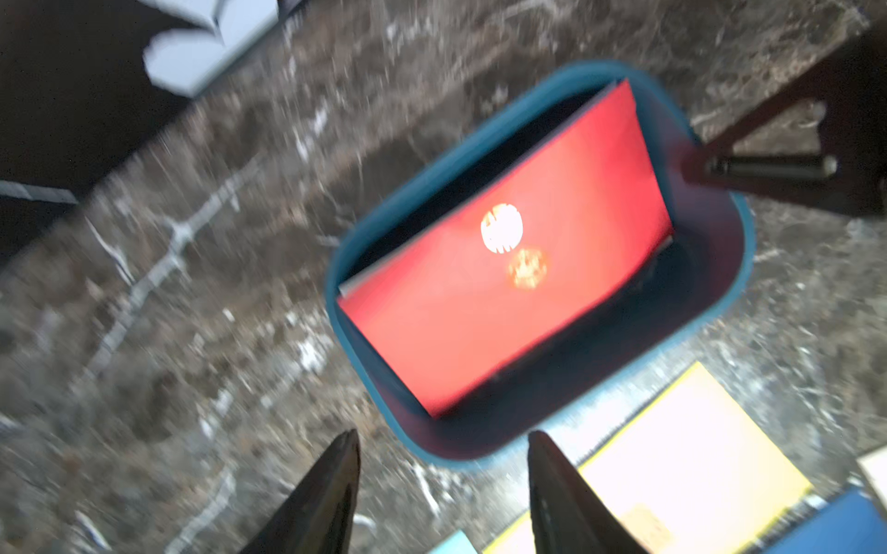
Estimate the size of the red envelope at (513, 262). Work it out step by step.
Physical size ≈ 21.7 cm
Edge pixels: (385, 359), (649, 161)
Size in the image = √((649 - 385)² + (359 - 161)²) = 330 px
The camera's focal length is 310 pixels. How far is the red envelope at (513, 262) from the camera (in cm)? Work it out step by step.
Depth = focal length · physical size / size in the image = 310 · 21.7 / 330 = 20.4 cm
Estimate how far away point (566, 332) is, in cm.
23.3
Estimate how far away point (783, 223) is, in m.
0.234
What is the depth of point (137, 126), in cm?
30.8
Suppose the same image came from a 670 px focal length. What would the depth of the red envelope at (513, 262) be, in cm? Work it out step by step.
Depth = focal length · physical size / size in the image = 670 · 21.7 / 330 = 44.1 cm
